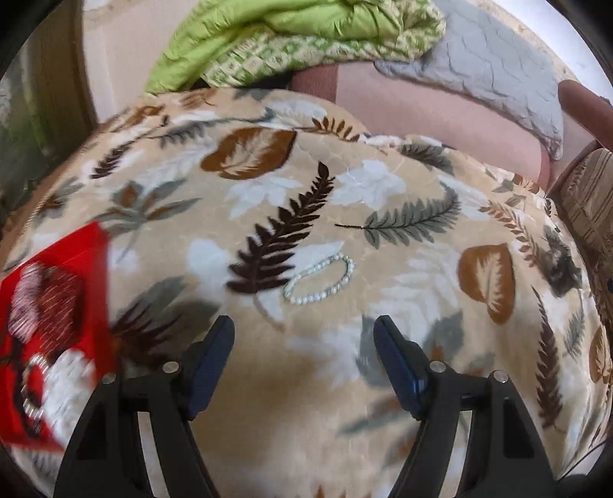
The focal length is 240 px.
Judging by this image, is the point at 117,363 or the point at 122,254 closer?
the point at 117,363

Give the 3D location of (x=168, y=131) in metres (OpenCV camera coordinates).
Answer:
(-0.254, -0.236, 0.341)

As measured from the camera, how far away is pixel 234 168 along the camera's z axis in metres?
0.306

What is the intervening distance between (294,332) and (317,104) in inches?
15.77

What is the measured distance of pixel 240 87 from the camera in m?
0.416

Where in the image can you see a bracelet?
(320, 279)

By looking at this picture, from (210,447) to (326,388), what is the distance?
99mm

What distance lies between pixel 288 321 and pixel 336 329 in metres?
0.040

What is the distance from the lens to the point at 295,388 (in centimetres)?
15.6

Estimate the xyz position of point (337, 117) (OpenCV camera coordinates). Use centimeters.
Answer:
(6.0, -25.6, 37.4)

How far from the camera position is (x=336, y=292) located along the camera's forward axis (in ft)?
0.690

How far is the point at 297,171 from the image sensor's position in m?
0.313

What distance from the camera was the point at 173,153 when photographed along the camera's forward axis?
1.041ft

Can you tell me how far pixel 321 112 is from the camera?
1.224 ft

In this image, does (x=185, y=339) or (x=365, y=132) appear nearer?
(x=185, y=339)

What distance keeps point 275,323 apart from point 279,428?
86 mm

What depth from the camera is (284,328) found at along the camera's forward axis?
7.30 inches

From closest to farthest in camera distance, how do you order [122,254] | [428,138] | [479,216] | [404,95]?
[122,254] → [479,216] → [404,95] → [428,138]
